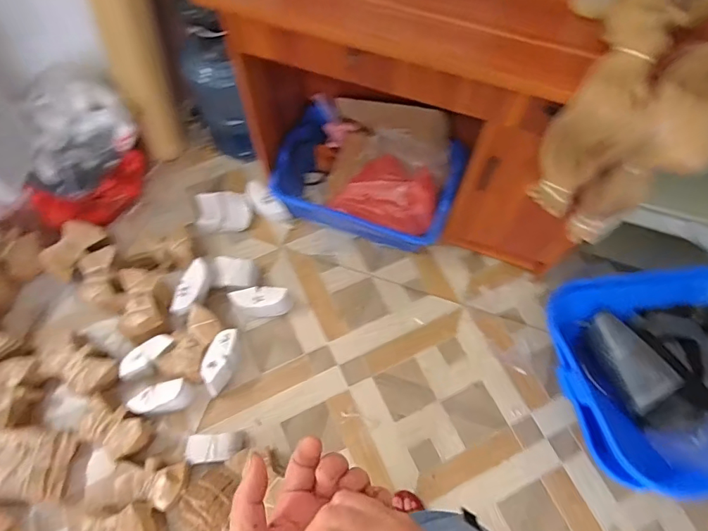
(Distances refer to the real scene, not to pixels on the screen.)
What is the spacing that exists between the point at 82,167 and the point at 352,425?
3.587ft

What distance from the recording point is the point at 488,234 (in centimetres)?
131.4

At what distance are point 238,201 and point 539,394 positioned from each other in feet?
3.575

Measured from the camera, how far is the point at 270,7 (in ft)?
3.062

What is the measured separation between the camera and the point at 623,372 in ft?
4.018

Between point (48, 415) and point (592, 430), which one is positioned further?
point (48, 415)

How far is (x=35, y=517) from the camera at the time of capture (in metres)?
1.171

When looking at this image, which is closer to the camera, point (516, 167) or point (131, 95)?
point (516, 167)

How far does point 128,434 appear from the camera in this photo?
3.885 feet

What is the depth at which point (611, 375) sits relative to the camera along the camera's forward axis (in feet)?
4.051

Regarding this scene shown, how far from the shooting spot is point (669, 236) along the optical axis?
132.3 cm

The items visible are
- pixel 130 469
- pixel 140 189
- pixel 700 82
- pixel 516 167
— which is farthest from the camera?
pixel 140 189

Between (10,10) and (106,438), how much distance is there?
141.4 centimetres

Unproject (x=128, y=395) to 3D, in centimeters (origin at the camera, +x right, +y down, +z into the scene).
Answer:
(-62.2, 35.8, 127.6)

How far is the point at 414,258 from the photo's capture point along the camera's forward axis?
149.6 cm

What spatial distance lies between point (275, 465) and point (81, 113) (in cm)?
116.3

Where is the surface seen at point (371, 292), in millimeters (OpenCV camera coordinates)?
(56, 84, 1436)

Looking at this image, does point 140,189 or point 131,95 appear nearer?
point 131,95

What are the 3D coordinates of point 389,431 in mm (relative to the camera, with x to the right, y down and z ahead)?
(97, 452, 1263)

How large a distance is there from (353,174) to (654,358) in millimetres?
1013

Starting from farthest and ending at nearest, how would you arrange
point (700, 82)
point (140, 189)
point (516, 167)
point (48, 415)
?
point (140, 189), point (48, 415), point (516, 167), point (700, 82)

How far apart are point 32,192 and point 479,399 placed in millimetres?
1500

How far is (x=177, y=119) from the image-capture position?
5.156 ft
